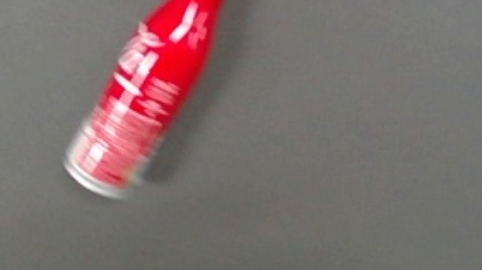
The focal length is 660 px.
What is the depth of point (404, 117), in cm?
47.0
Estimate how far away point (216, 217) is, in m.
0.489
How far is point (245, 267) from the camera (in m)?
0.493
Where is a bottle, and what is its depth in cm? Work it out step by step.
Pixel: (152, 74)
Opposite edges: (124, 49), (192, 88)
Size in the image = sqrt((192 - 124)**2 + (88 - 49)**2) = 78 px
Physical size ~ 5.1 cm
Depth = focal length * physical size / size in the image = 660 * 5.1 / 78 = 43.2 cm
